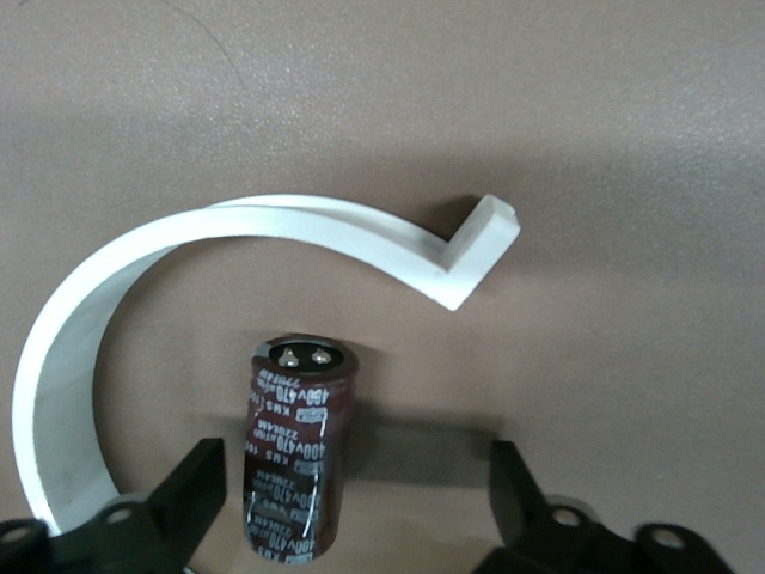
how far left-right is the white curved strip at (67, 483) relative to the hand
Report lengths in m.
0.092 meters left
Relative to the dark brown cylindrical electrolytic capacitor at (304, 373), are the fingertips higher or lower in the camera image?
lower
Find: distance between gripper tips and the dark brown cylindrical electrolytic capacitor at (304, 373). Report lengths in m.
roughly 0.061 meters
